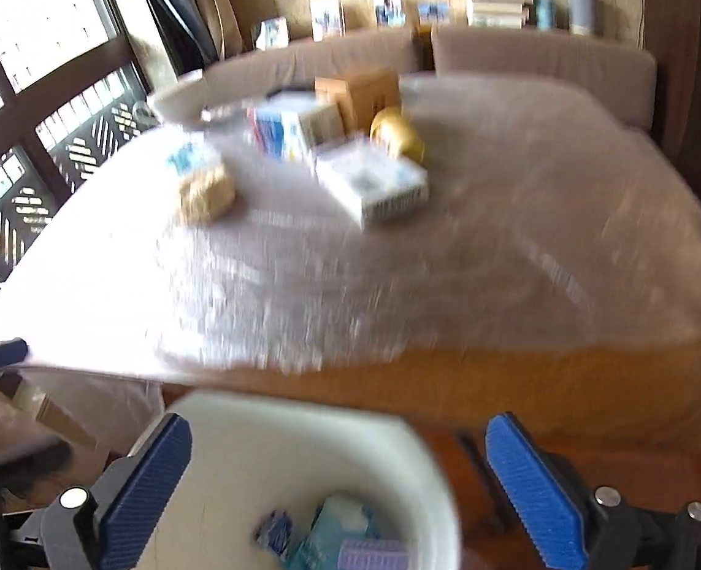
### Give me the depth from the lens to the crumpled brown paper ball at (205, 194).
0.272 m

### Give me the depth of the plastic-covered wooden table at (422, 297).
0.189 m

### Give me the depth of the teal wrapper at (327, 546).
0.352 m

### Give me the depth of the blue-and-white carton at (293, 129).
0.297 m

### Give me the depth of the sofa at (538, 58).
1.099 m

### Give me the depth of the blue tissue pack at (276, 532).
0.372 m

